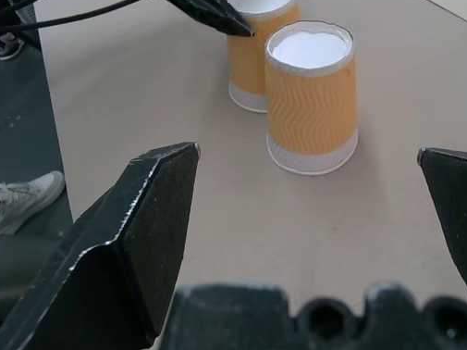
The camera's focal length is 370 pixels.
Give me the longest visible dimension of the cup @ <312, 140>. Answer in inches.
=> 4.3 in
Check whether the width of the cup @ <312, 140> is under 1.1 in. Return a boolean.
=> false
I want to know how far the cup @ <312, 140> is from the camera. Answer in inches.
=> 9.8 in
